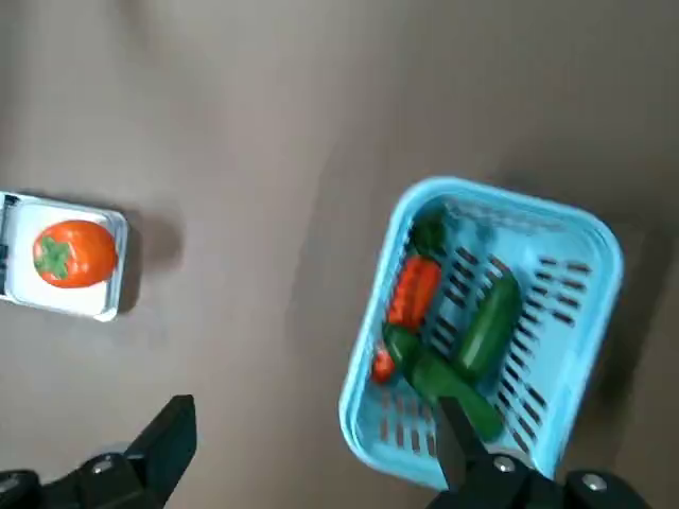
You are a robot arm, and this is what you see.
the basket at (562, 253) left or right of hand: right
the green vegetable at (489, 333) horizontal offset from tool tip: 0.18 m right
the orange-red tomato at (74, 251) from fingertips, gripper axes: 0.30 m left, 0.02 m up, 0.31 m forward
the basket offset from the fingertips along pointing direction: 0.28 m
the green vegetable at (489, 333) forward offset from the fingertips along the gripper's pointing direction: 0.31 m
